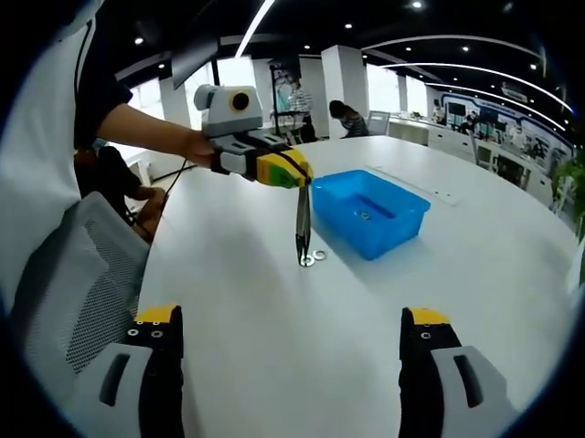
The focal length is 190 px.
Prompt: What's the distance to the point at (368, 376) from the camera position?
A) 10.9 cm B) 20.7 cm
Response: A

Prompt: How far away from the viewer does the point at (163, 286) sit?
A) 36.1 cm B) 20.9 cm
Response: B

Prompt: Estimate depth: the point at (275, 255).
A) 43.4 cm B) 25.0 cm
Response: B

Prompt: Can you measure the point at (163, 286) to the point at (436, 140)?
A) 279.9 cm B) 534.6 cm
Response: A

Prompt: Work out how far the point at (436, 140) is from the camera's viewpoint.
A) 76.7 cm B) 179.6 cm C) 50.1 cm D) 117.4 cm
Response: B

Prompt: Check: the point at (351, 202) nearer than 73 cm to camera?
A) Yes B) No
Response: A

